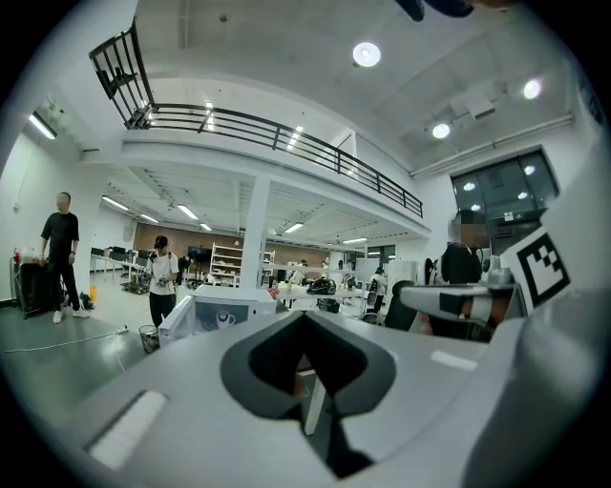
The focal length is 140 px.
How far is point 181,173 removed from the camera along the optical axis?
1985mm

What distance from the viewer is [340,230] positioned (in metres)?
5.061

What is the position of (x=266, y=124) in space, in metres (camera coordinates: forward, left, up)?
(2.101, 0.666, 2.140)

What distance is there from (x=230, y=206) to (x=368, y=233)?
4764mm

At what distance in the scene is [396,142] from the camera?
3618 millimetres

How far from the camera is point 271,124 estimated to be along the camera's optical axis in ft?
6.804

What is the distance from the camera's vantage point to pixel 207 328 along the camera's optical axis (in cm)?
61.8

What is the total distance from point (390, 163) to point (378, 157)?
0.639 m

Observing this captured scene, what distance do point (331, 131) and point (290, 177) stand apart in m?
3.319

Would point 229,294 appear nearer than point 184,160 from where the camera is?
Yes

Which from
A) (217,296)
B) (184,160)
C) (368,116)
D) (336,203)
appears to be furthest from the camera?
(368,116)

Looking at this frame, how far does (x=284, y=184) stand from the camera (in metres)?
1.946

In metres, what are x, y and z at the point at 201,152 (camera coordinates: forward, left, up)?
(1.477, 1.347, 1.215)

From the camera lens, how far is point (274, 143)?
2.090 metres

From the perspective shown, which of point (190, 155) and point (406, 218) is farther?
point (406, 218)

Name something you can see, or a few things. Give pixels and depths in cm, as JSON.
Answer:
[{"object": "white cup", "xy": [225, 319], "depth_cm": 64.7}]

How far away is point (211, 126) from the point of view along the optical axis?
1.715 m

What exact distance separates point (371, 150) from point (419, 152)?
2413 mm
